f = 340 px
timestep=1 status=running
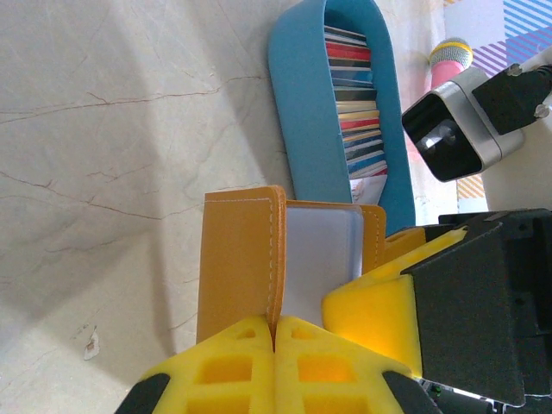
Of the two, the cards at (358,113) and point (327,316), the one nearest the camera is point (327,316).
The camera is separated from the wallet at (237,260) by 105 millimeters.
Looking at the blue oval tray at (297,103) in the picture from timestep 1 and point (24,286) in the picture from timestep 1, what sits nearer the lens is point (24,286) in the picture from timestep 1.
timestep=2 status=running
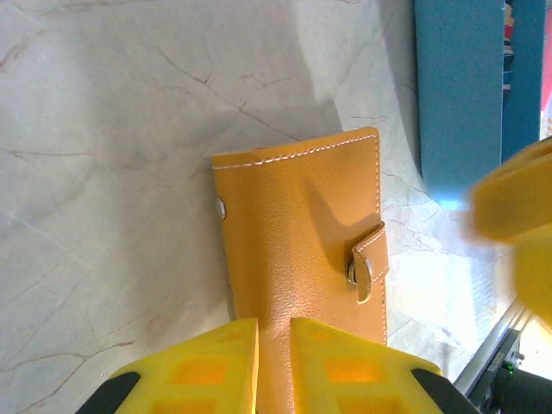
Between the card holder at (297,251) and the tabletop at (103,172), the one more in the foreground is the tabletop.
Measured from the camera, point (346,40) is 145 millimeters away.
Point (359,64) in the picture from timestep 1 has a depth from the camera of 236 millimeters.
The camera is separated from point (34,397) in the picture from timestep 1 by 111 millimeters.
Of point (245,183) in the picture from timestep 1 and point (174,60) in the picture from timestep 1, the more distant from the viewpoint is point (245,183) in the picture from timestep 1.
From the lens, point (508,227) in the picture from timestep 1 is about 117 millimeters away.
